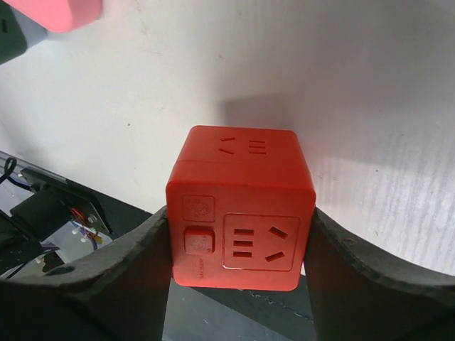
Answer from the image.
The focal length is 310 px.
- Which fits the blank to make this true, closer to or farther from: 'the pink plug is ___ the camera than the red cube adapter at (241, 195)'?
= farther from
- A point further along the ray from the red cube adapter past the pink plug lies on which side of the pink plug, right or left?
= left
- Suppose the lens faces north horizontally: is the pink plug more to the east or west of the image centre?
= west
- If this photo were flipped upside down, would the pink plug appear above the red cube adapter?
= no
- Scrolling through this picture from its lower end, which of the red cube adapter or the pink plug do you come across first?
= the red cube adapter
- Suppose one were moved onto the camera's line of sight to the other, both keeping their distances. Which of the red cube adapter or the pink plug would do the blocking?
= the red cube adapter
